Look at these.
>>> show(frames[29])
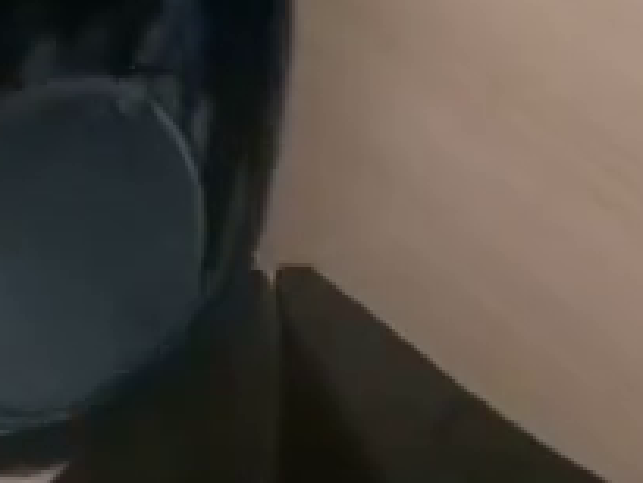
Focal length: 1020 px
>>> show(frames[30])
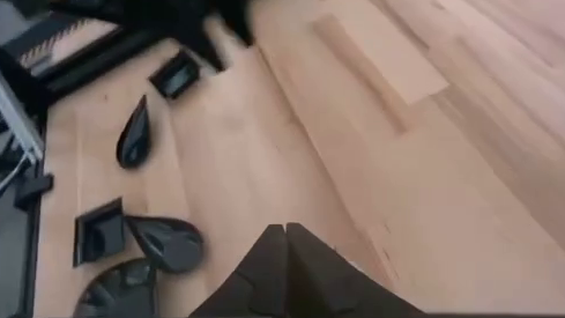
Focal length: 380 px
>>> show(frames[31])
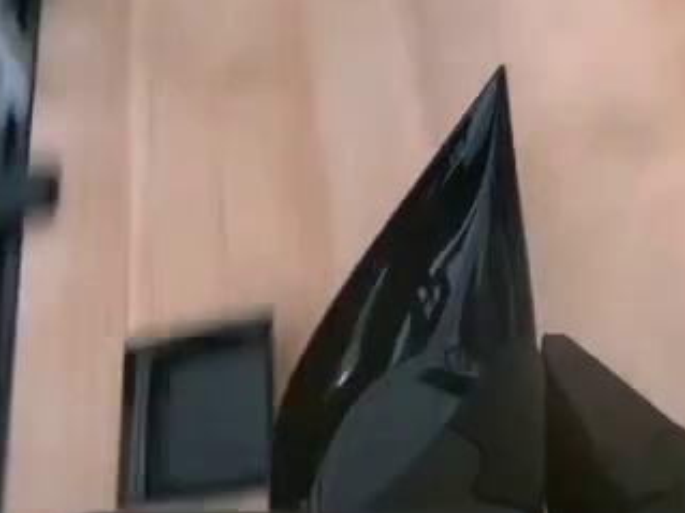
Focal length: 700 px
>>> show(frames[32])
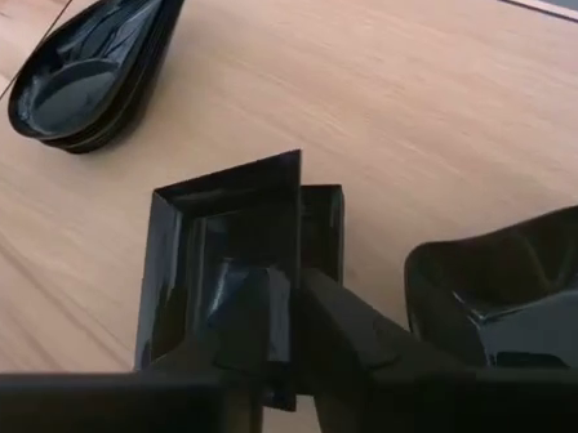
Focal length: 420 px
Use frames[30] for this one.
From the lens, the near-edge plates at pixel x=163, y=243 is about 337 mm away.
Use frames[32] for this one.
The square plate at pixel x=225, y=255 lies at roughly 128 mm from the camera.
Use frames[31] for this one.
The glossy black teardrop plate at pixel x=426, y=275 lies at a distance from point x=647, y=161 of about 137 mm.
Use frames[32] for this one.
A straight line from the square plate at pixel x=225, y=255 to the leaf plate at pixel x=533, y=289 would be 84 mm long.
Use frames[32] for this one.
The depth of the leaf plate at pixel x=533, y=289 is 114 mm.
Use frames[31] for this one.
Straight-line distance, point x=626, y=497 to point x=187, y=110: 284 mm.
